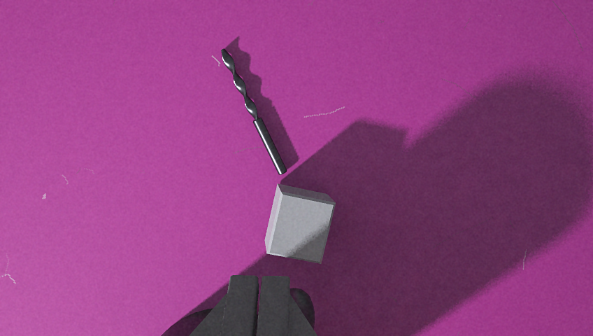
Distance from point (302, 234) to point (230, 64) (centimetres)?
9.3
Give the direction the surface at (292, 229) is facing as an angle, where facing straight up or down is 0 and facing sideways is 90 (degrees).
0
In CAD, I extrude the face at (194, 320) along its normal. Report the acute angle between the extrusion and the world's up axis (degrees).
90
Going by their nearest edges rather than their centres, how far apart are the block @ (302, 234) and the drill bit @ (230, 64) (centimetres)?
0.5
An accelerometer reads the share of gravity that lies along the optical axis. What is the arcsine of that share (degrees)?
80
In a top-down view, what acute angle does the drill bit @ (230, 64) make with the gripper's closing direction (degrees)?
63
